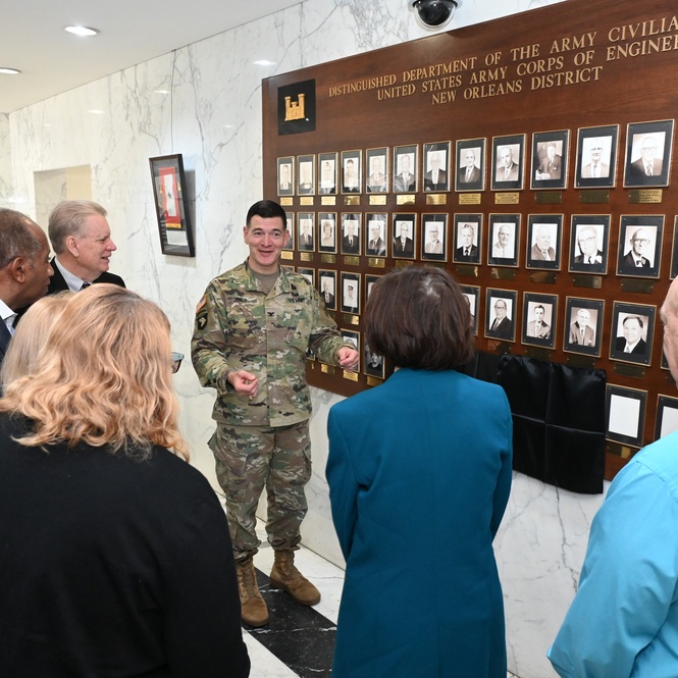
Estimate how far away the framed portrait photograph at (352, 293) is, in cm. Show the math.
Opposite edges: (350, 272), (350, 313)
True span ≈ 19.8 cm
Span in pixels = 313 - 272 = 41 px
Focal length ≈ 620 px
Distance from the camera = focal length × true span / span in pixels = 620 × 19.8 / 41 = 299.4 cm
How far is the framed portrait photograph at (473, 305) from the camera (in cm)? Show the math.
Opposite edges: (462, 285), (475, 336)
True span ≈ 20.9 cm
Span in pixels = √((475 - 462)² + (336 - 285)²) = 53 px
Distance from the camera = focal length × true span / span in pixels = 620 × 20.9 / 53 = 244.5 cm
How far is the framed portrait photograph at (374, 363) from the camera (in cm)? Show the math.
Opposite edges: (368, 344), (368, 376)
True span ≈ 15.3 cm
Span in pixels = 376 - 344 = 32 px
Distance from the camera = focal length × true span / span in pixels = 620 × 15.3 / 32 = 296.4 cm
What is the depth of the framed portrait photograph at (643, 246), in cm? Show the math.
Opposite edges: (641, 215), (641, 277)
True span ≈ 19.8 cm
Span in pixels = 277 - 215 = 62 px
Distance from the camera = focal length × true span / span in pixels = 620 × 19.8 / 62 = 198.0 cm
